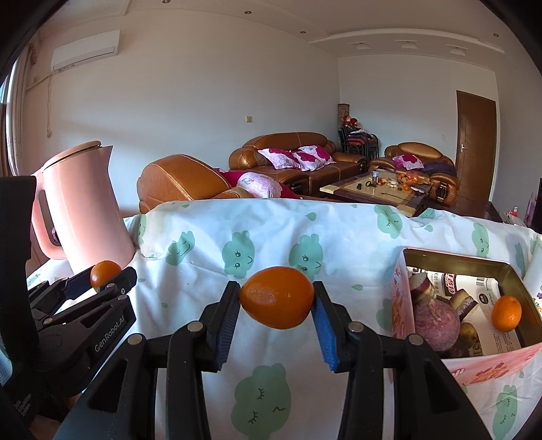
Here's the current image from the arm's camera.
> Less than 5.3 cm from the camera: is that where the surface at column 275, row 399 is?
No
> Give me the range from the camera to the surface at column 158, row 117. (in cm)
172.7 cm
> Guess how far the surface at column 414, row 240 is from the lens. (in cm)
22.1 cm
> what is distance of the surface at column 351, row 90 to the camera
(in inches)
136.4 in
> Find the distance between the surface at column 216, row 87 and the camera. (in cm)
203.9 cm
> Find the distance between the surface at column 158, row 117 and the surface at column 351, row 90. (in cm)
384.6 cm
